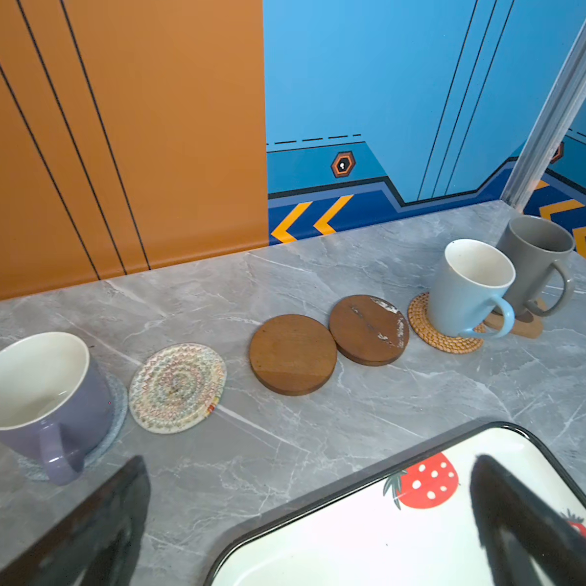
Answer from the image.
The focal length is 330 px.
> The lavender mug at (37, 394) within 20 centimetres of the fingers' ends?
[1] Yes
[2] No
2
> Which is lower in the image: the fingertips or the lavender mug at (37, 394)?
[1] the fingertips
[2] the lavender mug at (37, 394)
1
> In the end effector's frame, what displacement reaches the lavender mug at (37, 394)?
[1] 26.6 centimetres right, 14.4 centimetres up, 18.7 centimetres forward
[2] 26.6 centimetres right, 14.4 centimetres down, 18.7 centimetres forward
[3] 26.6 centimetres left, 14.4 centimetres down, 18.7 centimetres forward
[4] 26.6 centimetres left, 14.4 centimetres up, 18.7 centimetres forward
3
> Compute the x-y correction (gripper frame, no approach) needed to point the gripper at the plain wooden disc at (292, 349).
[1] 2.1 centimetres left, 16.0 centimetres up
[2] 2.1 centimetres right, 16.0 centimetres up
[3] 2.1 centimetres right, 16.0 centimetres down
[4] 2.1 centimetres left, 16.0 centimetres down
4
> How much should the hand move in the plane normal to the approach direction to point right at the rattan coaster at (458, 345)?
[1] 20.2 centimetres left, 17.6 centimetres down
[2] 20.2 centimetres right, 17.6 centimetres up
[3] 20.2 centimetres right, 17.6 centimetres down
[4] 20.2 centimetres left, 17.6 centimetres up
3
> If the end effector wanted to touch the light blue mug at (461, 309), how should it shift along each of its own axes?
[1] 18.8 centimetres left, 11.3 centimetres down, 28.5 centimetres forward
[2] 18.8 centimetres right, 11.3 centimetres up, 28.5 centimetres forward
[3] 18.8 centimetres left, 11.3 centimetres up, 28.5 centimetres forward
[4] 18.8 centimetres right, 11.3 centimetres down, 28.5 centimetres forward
4
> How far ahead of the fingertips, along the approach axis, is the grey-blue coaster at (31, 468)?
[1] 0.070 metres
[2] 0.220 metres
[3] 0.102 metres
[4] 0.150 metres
4
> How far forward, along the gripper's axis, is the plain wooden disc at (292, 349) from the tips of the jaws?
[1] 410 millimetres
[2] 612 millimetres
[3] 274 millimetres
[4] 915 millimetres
3
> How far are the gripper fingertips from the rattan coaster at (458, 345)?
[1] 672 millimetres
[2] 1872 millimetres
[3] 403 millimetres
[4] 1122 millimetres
3
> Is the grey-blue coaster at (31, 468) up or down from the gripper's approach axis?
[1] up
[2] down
2
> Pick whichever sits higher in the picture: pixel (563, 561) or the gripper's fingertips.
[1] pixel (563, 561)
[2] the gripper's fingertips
2
